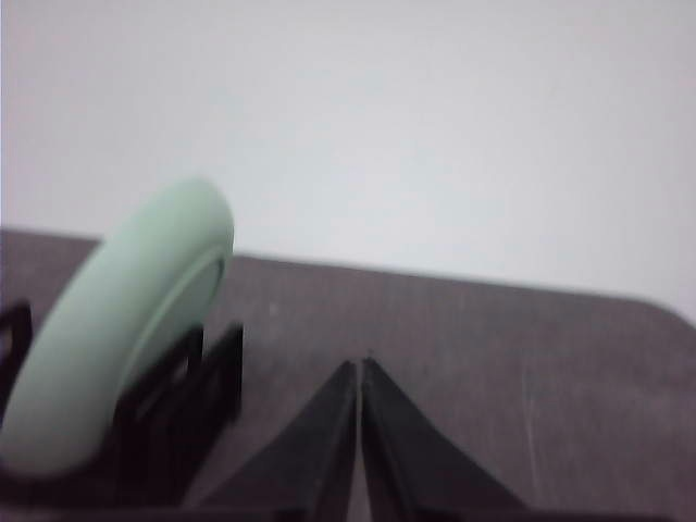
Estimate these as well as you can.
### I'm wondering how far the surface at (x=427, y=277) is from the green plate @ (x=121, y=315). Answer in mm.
approx 550 mm

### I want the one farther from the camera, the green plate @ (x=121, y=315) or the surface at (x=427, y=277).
The surface at (x=427, y=277) sits farther back.

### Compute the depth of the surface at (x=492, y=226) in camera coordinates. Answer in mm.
About 709 mm.

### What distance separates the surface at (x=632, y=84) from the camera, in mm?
Somewhere near 631 mm.

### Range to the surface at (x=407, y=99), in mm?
Its depth is about 656 mm.

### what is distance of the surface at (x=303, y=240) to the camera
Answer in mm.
About 737 mm.

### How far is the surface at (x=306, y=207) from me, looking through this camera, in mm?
Depth: 718 mm.

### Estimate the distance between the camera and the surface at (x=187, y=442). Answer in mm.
294 mm or so.

